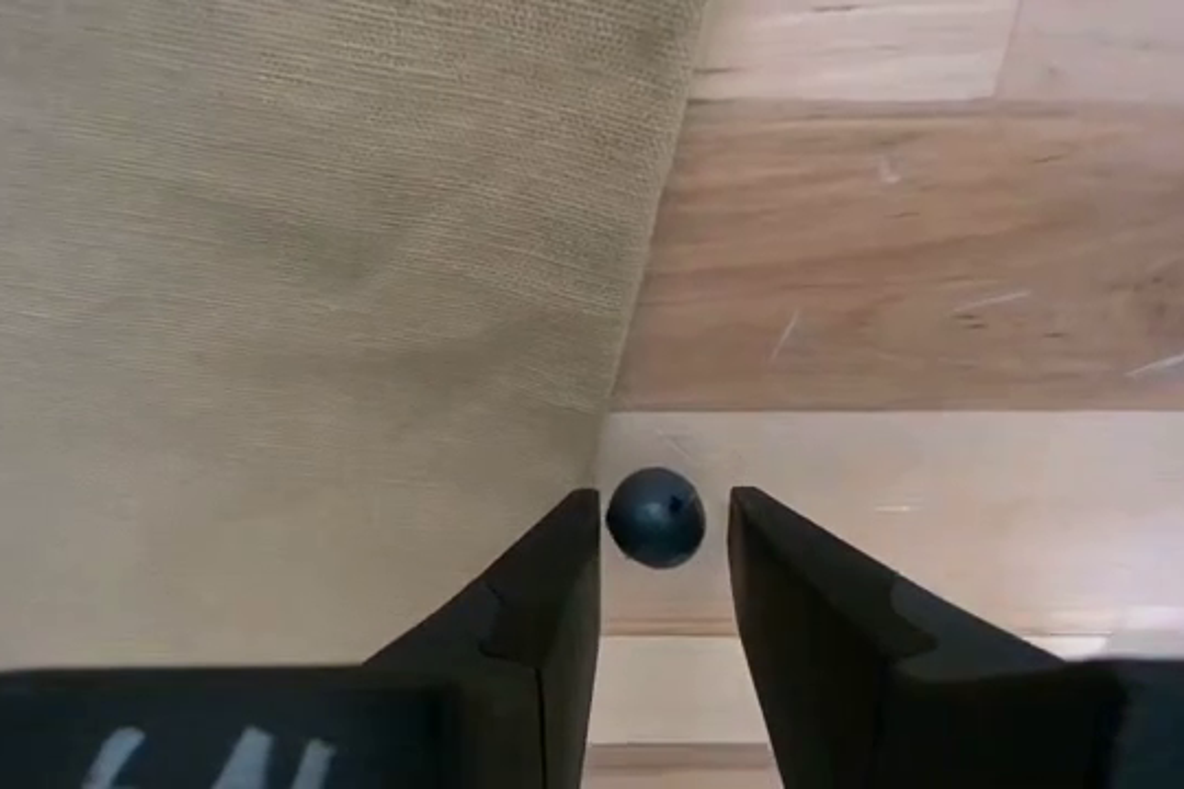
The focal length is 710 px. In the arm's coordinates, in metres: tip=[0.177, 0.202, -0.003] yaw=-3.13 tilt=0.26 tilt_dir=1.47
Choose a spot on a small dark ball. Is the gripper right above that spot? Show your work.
Small dark ball: pixel (652, 511)
Spot straight below the gripper: (674, 516)
Gap right in the image ≈ -0.004 m
Gap up in the image ≈ 0.002 m
Image right, in the arm's axes = (cos(yaw), sin(yaw)) = (cos(-3.13), sin(-3.13)) = (-1.000, -0.012)
Image up, in the arm's axes = (-sin(yaw), cos(yaw)) = (0.012, -1.000)
Move = gap right × image right + gap up × image up = -0.004 × (-1.000, -0.012) + 0.002 × (0.012, -1.000) = (0.004, -0.002) m
Goal = tip + move = (0.177, 0.202) + (0.004, -0.002) = (0.181, 0.200) m
Distance to move = √(0.004² + (-0.002)²) = 0.004 m
Lined up (within 0.02 m)? 0.004 < 0.02, so yes
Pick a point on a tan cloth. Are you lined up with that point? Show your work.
Tan cloth: pixel (272, 215)
Spot straight below the gripper: (674, 516)
Gap right in the image ≈ -0.052 m
Gap up in the image ≈ 0.046 m
Image right, in the arm's axes = (cos(yaw), sin(yaw)) = (cos(-3.13), sin(-3.13)) = (-1.000, -0.012)
Image up, in the arm's axes = (-sin(yaw), cos(yaw)) = (0.012, -1.000)
Move = gap right × image right + gap up × image up = -0.052 × (-1.000, -0.012) + 0.046 × (0.012, -1.000) = (0.053, -0.045) m
Goal = tip + move = (0.177, 0.202) + (0.053, -0.045) = (0.230, 0.157) m
Distance to move = √(0.053² + (-0.045)²) = 0.070 m
Lined up (within 0.02 m)? 0.070 ≥ 0.02, so no
